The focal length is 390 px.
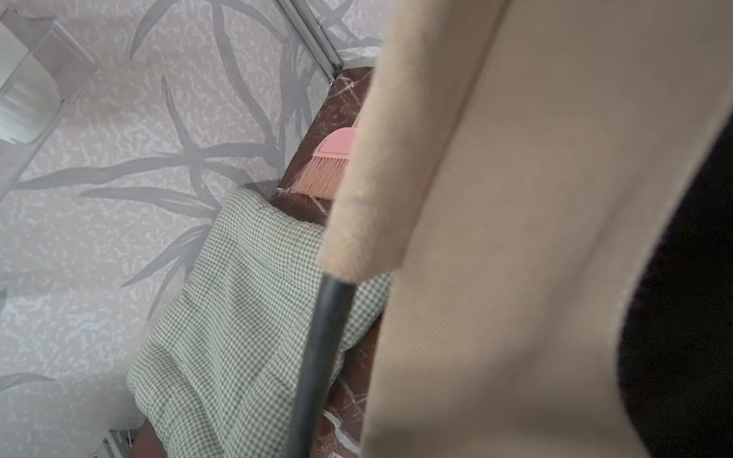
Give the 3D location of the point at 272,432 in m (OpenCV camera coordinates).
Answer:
(-0.097, 0.195, 0.375)

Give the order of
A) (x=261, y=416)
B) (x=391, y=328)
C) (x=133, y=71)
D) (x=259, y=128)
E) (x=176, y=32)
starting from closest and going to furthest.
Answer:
(x=391, y=328)
(x=261, y=416)
(x=133, y=71)
(x=176, y=32)
(x=259, y=128)

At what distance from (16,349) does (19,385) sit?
0.053 metres

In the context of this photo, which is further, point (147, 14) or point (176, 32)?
point (176, 32)

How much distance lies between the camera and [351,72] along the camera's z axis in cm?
69.8

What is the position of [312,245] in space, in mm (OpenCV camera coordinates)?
(-70, 20, 474)

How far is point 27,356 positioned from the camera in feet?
1.488

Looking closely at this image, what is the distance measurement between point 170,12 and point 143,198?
9.85 inches

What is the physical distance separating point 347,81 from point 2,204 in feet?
1.774

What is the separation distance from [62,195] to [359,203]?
0.571 meters

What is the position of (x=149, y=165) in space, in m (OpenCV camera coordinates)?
(-0.328, -0.090, 0.542)

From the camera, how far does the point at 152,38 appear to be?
51.7 cm

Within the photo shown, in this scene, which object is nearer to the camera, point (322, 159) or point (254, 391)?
point (254, 391)

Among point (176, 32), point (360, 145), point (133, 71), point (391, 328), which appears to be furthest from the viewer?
point (176, 32)

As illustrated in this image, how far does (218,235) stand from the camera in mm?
605

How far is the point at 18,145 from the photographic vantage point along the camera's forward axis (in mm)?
351

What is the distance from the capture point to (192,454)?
1.329 ft

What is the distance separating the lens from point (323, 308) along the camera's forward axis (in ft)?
0.215

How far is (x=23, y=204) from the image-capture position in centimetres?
42.7

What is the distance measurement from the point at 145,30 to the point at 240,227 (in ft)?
0.943

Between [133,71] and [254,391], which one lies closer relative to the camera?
[254,391]

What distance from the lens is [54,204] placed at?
1.487 feet
